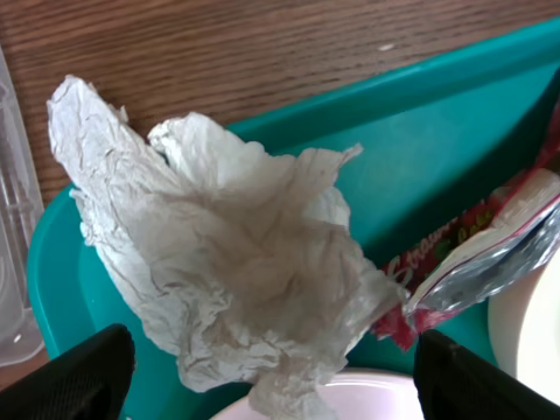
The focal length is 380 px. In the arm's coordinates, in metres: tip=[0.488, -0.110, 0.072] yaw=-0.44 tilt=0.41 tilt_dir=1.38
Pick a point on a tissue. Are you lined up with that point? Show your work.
Tissue: at (252, 287)
Going straight down, the gripper lands at: (282, 304)
Offset right in the picture ≈ -0.011 m
Offset up in the picture ≈ 0.004 m
Picture right, in the arm's axes = (cos(yaw), sin(yaw)) = (cos(-0.44), sin(-0.44)) = (0.905, -0.426)
Picture up, in the arm's axes = (-sin(yaw), cos(yaw)) = (0.426, 0.905)
Move = offset right × picture right + offset up × picture up = -0.011 × (0.905, -0.426) + 0.004 × (0.426, 0.905) = (-0.008, 0.008) m
New position = tip + move = (0.488, -0.110) + (-0.008, 0.008) = (0.480, -0.102) m
Length of the move = √((-0.008)² + 0.008²) = 0.011 m
Lined up (within 0.02 m)? 0.011 < 0.02, so yes
